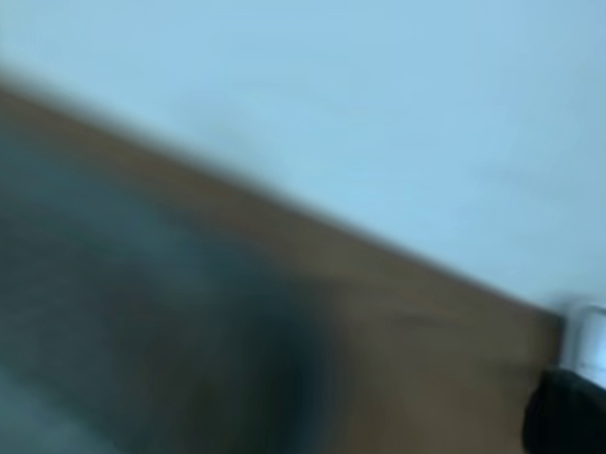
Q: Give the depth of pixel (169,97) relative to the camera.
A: 0.637 m
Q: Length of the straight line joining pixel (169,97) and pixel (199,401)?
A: 0.317 m
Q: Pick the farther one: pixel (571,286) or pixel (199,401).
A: Pixel (571,286)
